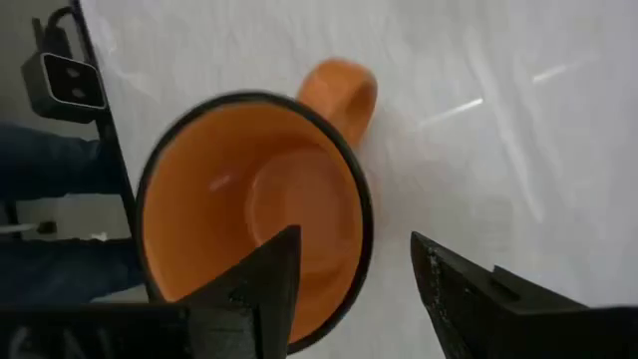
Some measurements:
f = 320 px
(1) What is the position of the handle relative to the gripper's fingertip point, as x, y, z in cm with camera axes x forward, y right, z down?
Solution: (3.7, -0.3, -5.9)
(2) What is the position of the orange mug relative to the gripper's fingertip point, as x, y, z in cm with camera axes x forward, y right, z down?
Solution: (10.3, -5.4, -2.5)
